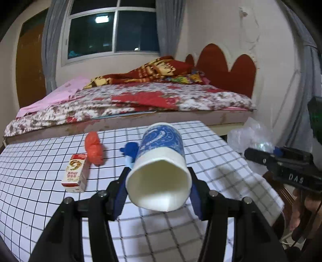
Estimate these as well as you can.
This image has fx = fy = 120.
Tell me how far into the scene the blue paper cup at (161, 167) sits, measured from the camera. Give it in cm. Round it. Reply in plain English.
The depth is 9 cm.
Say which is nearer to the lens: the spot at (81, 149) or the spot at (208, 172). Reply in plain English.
The spot at (208, 172), it seems.
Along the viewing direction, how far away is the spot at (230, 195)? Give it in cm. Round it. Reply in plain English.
That's 23 cm.
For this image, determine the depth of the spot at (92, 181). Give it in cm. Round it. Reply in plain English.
Estimated at 26 cm.
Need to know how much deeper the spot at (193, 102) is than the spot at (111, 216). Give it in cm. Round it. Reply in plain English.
Around 57 cm deeper.
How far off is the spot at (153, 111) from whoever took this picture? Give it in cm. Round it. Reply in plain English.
That's 57 cm.
